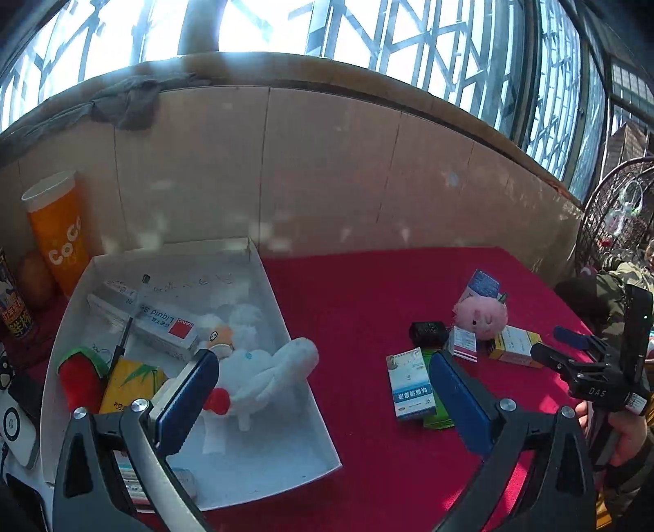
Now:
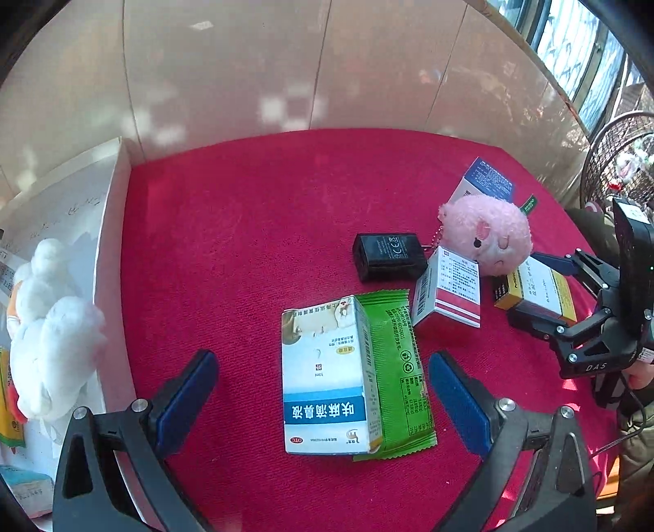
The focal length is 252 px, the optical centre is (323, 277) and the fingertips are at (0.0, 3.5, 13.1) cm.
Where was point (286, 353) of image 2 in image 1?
[392, 373]
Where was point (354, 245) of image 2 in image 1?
[411, 327]
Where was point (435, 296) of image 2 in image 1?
[453, 348]
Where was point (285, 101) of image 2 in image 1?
[357, 229]
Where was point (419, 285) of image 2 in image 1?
[445, 345]
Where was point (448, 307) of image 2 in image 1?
[460, 353]
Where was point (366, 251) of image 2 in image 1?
[418, 329]
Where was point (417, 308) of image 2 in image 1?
[445, 354]
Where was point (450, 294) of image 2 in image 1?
[460, 347]
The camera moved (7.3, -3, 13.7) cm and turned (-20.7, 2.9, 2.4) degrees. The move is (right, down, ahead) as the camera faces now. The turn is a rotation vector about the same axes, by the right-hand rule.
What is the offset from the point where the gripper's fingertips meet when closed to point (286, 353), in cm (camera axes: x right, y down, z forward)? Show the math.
Match in image 1: (392, 373)
Lens distortion: too large to triangulate
Estimated depth ≈ 10.8 cm
Right of the camera = (x − centre x) × depth / focal length = (286 − 323) × 10.8 / 252 = -1.6 cm
Down from the camera = (y − centre y) × depth / focal length = (353 − 277) × 10.8 / 252 = 3.3 cm
Offset = (right, down, depth) − fingertips = (-1.6, 3.3, 10.8) − (0.0, 3.5, 13.1) = (-1.6, -0.2, -2.3) cm
Would closing now pinch that exact spot? yes
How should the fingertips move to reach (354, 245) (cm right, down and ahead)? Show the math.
Match in image 1: (411, 327)
Lens distortion: too large to triangulate
Estimated depth ≈ 16.4 cm
Right of the camera = (x − centre x) × depth / focal length = (354 − 323) × 16.4 / 252 = 2.0 cm
Down from the camera = (y − centre y) × depth / focal length = (245 − 277) × 16.4 / 252 = -2.1 cm
Offset = (right, down, depth) − fingertips = (2.0, -2.1, 16.4) − (0.0, 3.5, 13.1) = (2.0, -5.6, 3.3) cm
Would closing now pinch that exact spot? no
